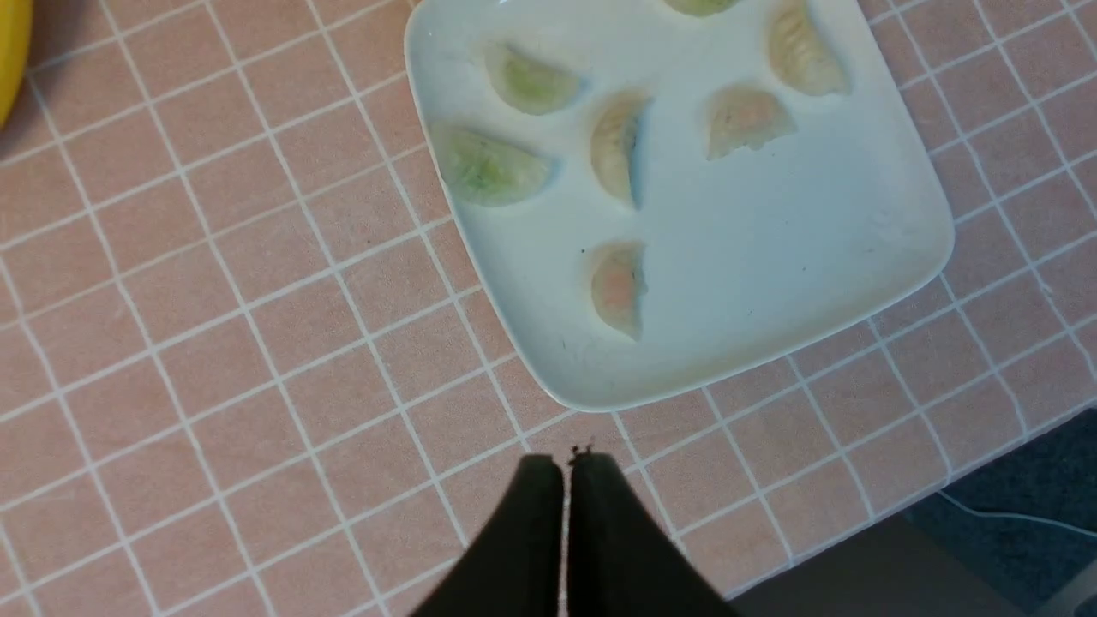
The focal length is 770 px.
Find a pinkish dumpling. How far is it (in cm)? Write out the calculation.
Position in the image: (619, 288)
Edge pixels: (619, 244), (619, 331)
Size in pixels = 331 - 244 = 87 px
Physical size ≈ 4.5 cm
Depth = focal length · physical size / size in pixels = 770 · 4.5 / 87 = 39.8 cm
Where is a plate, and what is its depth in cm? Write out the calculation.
Position in the image: (794, 232)
Edge pixels: (459, 229), (892, 79)
Size in pixels = √((892 - 459)² + (229 - 79)²) = 458 px
Physical size ≈ 24.0 cm
Depth = focal length · physical size / size in pixels = 770 · 24.0 / 458 = 40.3 cm
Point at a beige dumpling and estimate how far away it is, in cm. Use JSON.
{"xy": [806, 62], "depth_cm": 40.0}
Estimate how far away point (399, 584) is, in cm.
37.6
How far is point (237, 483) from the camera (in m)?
0.38
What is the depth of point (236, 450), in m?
0.38
